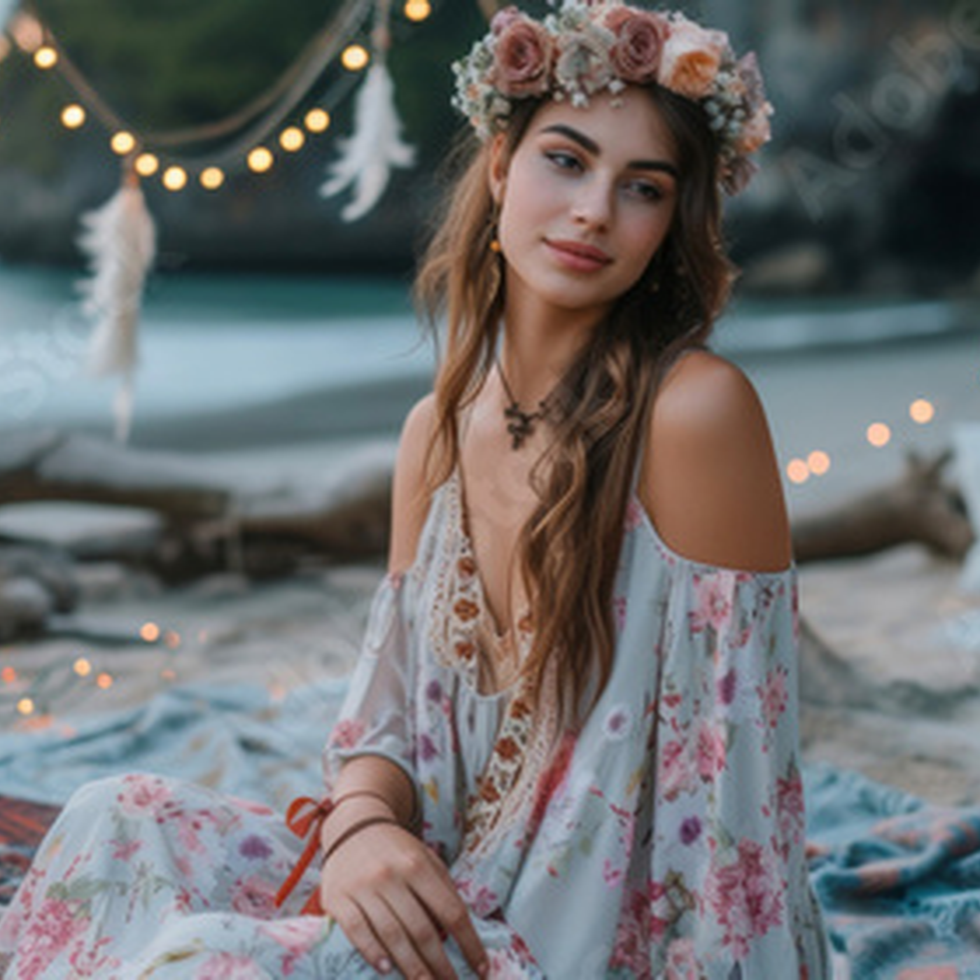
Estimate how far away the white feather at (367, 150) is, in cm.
294.6
